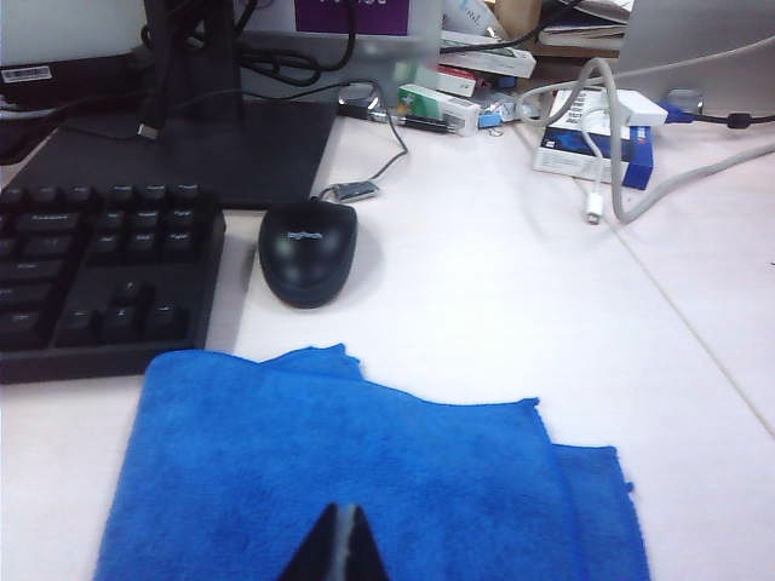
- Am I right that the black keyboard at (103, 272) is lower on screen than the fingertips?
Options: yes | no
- no
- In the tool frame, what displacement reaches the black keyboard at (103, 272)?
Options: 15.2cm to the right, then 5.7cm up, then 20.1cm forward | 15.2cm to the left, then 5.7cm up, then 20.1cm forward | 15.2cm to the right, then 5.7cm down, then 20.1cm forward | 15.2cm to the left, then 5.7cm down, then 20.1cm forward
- 15.2cm to the left, then 5.7cm down, then 20.1cm forward
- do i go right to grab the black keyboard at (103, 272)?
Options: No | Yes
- No
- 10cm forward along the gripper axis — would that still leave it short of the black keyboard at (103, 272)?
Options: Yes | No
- Yes
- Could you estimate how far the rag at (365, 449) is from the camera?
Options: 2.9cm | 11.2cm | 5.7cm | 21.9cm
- 21.9cm
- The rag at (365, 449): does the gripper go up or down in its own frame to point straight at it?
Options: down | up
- down
